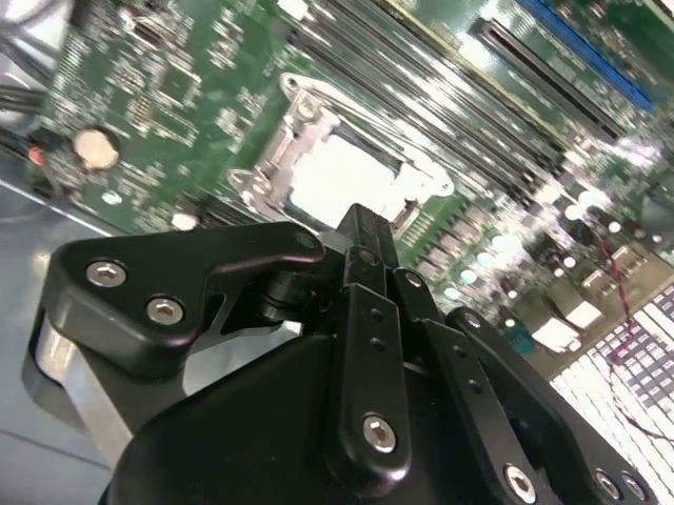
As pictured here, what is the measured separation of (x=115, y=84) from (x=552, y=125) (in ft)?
0.708

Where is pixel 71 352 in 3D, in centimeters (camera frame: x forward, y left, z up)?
(6.9, 4.4, -1.7)

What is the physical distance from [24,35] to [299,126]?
141mm

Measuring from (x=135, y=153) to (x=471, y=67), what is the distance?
0.566 feet

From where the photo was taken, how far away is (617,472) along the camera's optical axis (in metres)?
0.081

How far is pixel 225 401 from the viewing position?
6.4cm

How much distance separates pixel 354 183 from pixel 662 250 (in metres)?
0.167

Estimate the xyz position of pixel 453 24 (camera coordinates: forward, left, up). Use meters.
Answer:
(0.186, -0.053, 0.102)

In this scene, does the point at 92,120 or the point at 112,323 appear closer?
the point at 112,323

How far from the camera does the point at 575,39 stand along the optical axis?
0.183 m

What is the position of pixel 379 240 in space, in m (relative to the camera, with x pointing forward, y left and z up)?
(0.146, -0.015, 0.003)

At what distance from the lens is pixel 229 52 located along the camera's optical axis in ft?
0.629

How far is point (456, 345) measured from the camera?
95 millimetres

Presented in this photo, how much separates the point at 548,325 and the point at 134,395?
0.760ft

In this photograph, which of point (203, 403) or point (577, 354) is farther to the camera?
point (577, 354)

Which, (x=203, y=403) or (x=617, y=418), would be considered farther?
(x=617, y=418)

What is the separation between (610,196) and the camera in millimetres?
229

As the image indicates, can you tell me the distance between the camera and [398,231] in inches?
9.18

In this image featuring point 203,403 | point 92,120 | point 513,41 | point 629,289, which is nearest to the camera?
point 203,403

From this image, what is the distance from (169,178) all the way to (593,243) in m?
0.231

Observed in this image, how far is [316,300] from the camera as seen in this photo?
0.373 ft

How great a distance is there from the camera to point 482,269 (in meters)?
0.252

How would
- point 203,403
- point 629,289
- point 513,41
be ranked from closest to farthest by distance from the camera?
point 203,403 → point 513,41 → point 629,289
